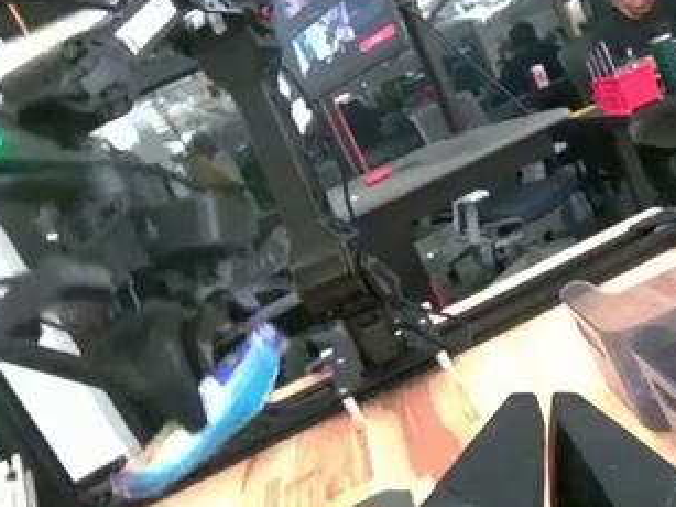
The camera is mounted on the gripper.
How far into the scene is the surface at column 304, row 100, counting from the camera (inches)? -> 62.5 inches.
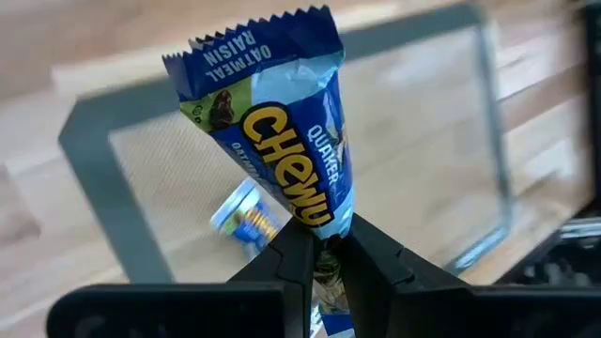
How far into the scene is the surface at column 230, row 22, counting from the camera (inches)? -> 8.9 inches.
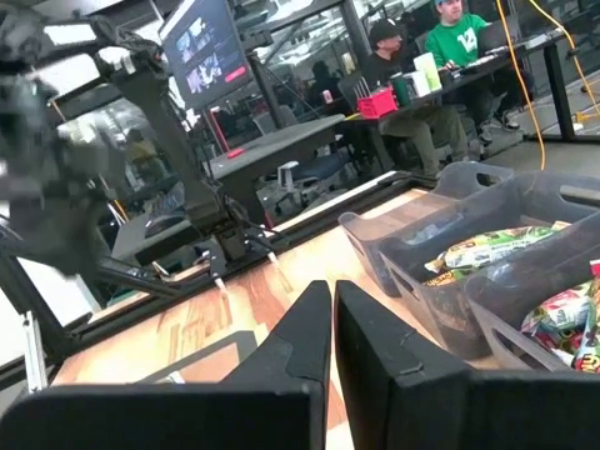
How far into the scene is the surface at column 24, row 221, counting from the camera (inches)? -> 14.8 inches.
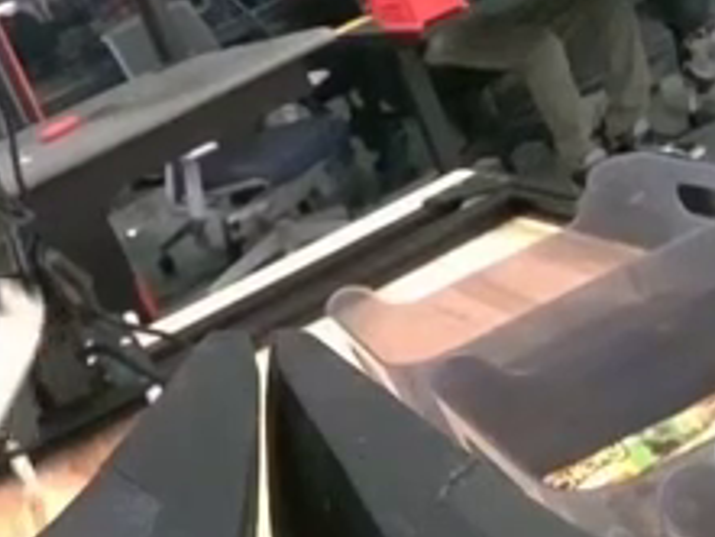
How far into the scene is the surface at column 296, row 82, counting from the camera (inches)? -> 50.2 inches.
